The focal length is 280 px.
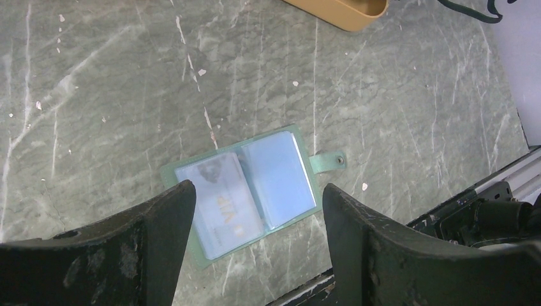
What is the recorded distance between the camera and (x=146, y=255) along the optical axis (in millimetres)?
90

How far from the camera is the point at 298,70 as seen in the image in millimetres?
341

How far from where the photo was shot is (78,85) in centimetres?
24.4

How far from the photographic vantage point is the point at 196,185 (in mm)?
264

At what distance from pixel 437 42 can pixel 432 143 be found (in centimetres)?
18.0

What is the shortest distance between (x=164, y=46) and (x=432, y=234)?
430 millimetres

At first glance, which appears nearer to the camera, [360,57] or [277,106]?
[277,106]

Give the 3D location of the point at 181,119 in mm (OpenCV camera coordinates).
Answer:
(-89, -35, 277)

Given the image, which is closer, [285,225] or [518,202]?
[285,225]

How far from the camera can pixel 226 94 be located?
299 millimetres

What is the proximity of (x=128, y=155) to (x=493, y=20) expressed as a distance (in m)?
0.707

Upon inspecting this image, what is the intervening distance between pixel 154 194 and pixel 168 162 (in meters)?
0.033

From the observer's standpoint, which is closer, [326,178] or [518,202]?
[326,178]

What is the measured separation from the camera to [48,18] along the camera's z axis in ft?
0.792

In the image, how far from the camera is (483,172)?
1.537ft

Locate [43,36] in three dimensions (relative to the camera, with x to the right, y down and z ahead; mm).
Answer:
(-198, -104, 238)

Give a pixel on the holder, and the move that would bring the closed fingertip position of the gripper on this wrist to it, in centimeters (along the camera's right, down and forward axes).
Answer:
(281, 175), offset (1.8, 0.5, 15.3)

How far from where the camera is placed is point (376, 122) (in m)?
0.382
